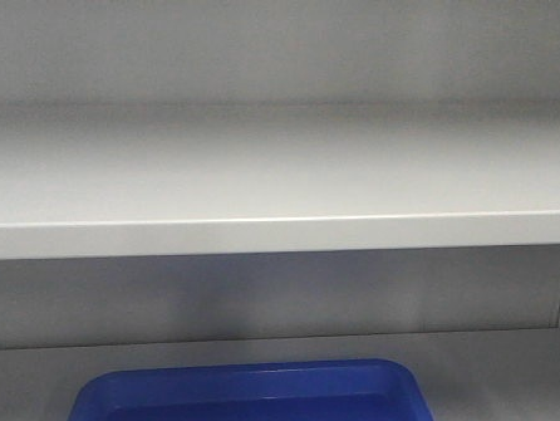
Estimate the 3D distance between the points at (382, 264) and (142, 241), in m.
0.46
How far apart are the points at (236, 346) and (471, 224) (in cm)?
45.6
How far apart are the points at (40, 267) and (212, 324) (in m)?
0.21
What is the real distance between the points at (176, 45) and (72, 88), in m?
0.12
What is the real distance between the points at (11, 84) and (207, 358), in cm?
34.9
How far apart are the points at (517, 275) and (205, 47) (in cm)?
44.7
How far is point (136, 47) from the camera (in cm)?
61.7
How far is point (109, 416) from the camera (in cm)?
61.0
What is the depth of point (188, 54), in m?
0.62
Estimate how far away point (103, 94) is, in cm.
63.5
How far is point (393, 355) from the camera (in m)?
0.72
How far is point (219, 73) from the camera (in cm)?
63.5
